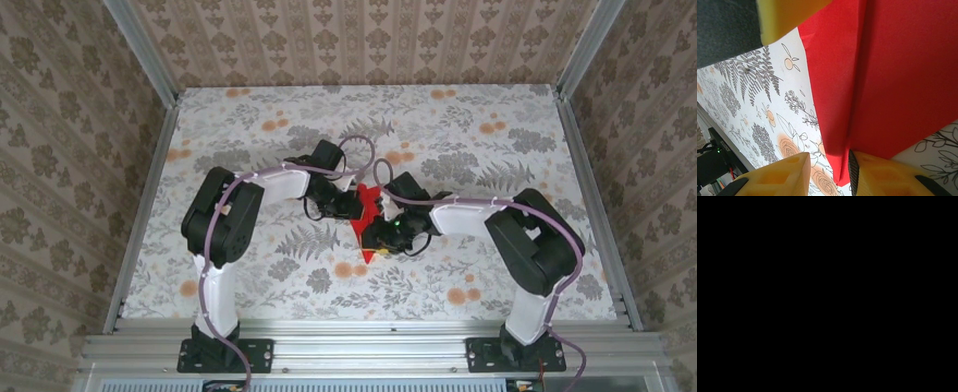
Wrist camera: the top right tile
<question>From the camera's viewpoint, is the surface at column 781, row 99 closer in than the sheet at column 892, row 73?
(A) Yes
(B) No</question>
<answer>(B)</answer>
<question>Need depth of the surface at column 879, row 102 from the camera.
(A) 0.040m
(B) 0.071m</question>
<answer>(B)</answer>
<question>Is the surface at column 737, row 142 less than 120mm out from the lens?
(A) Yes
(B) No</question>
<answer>(B)</answer>
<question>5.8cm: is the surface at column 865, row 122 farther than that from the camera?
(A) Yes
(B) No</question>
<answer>(A)</answer>
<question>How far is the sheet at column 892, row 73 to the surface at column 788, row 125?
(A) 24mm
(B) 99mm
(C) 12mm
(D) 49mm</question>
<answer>(B)</answer>
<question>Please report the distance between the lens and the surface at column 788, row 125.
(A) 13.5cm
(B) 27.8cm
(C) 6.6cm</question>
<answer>(A)</answer>
